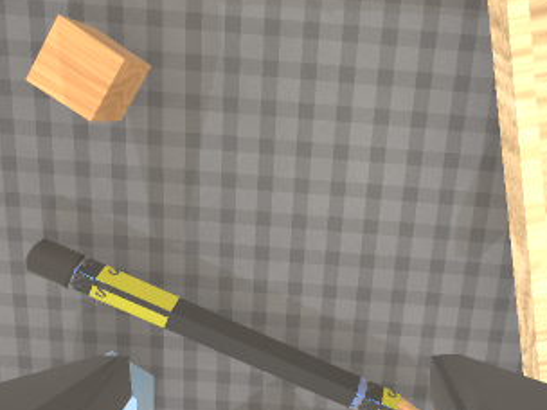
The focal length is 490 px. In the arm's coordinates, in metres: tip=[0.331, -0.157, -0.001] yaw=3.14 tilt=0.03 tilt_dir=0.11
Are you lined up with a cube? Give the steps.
Cube: pixel (87, 71)
Where the gripper would land: (289, 335)
Offset right in the image ≈ -0.045 m
Offset up in the image ≈ 0.076 m
Image right, in the arm's axes = (cos(yaw), sin(yaw)) = (cos(3.14), sin(3.14)) = (-1.000, 0.002)
Image up, in the arm's axes = (-sin(yaw), cos(yaw)) = (-0.002, -1.000)
Move = offset right · image right + offset up · image up = -0.045 · (-1.000, 0.002) + 0.076 · (-0.002, -1.000) = (0.045, -0.076) m
Target = tip + move = (0.331, -0.157) + (0.045, -0.076) = (0.376, -0.233) m
Distance to move = √(0.045² + (-0.076)²) = 0.088 m
Lined up (within 0.02 m)? 0.088 ≥ 0.02, so no
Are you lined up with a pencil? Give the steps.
Pencil: pixel (222, 335)
Where the gripper would land: (289, 335)
Offset right in the image ≈ -0.018 m
Offset up in the image ≈ 0.004 m
Image right, in the arm's axes = (cos(yaw), sin(yaw)) = (cos(3.14), sin(3.14)) = (-1.000, 0.002)
Image up, in the arm's axes = (-sin(yaw), cos(yaw)) = (-0.002, -1.000)
Move = offset right · image right + offset up · image up = -0.018 · (-1.000, 0.002) + 0.004 · (-0.002, -1.000) = (0.018, -0.004) m
Target = tip + move = (0.331, -0.157) + (0.018, -0.004) = (0.349, -0.161) m
Distance to move = √(0.018² + (-0.004)²) = 0.018 m
Lined up (within 0.02 m)? 0.018 < 0.02, so yes
